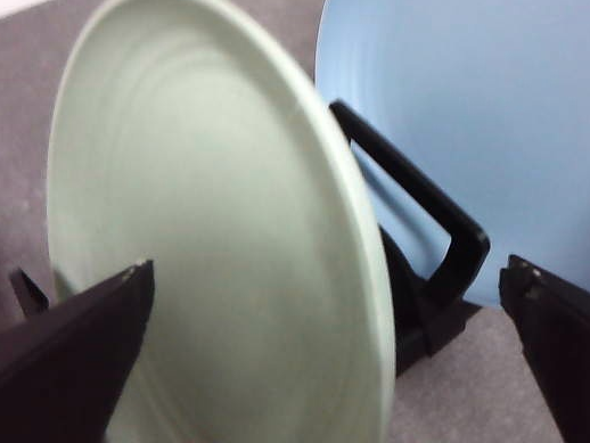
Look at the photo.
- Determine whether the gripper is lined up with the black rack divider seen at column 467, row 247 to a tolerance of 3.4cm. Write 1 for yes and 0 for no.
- 0
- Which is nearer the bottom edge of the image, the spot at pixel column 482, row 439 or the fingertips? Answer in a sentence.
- The spot at pixel column 482, row 439 is closer to the bottom edge than the fingertips.
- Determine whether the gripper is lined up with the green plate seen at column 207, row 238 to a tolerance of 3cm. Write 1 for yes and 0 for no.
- 0
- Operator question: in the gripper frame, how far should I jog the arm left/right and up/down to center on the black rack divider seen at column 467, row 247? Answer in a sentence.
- It's 5.9cm to the right and 3.7cm down in the gripper's frame.
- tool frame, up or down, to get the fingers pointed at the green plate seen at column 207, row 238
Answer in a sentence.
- To aim directly at the green plate seen at column 207, row 238, the end effector must shift, in its own frame, down.
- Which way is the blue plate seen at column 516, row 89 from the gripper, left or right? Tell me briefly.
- Right, no doubt.
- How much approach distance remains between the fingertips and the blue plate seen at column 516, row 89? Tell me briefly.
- 11.9cm along the approach axis.
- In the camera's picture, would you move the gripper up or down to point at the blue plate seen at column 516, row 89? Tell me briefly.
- Should be up.
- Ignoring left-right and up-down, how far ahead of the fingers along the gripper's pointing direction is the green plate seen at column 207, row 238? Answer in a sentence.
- I'd say 5.8cm.
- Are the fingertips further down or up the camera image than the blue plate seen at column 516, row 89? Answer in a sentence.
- The fingertips are further down in the camera image.
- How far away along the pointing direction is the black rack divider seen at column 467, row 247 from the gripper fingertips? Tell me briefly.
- Roughly 8.1cm ahead of the tips.
